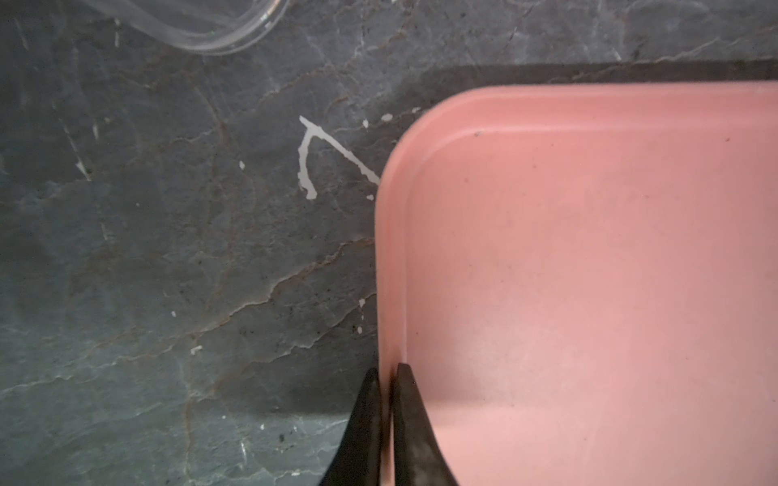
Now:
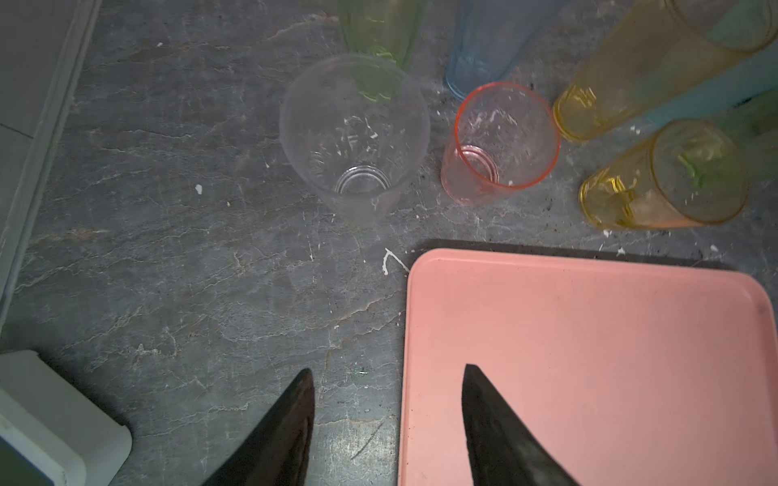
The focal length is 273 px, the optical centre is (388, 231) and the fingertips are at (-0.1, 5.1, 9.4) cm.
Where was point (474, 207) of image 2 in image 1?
out of view
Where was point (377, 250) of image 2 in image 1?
[277, 125]
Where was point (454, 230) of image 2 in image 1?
[520, 31]
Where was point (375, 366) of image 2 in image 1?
[311, 430]
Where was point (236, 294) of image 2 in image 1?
out of view
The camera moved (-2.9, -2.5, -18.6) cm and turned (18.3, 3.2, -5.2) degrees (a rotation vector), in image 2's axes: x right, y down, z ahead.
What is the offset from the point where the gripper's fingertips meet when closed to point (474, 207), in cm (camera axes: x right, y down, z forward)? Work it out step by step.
Same point in image 1: out of view, so can't triangulate
Estimated depth ≈ 28.6 cm
Right of the camera ≈ 9.0 cm
Down from the camera ≈ -2.3 cm
Offset = (right, down, depth) - fingertips = (9.0, -2.3, 28.6) - (-0.1, 5.1, 9.4) = (9.1, -7.4, 19.2) cm
Would the fingertips close on that exact spot? no
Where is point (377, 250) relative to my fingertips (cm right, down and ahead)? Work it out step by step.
Same point in image 1: (277, 125)
Lens distortion: small
With the camera's turn undone = (277, 125) rotated by (-18.3, -3.2, 5.2) degrees = (273, 206)
Disparity in x = 273 - 377 = -104 px
Pixels from centre = 273 - 388 = -115 px
Depth = (focal length * move right - pixels from centre * move ahead) / disparity = (273 * (-2.9) - (-115) * (-18.6)) / (-104) = (-791.7 - 2139) / (-104) = -2930.7 / (-104) = 28.2 cm
Right of the camera ≈ -1.1 cm
Down from the camera ≈ 1.8 cm
Offset = (right, down, depth) - fingertips = (-1.1, 1.8, 28.2) - (-0.1, 5.1, 9.4) = (-1.0, -3.3, 18.8) cm
Would the fingertips close on that exact spot? no
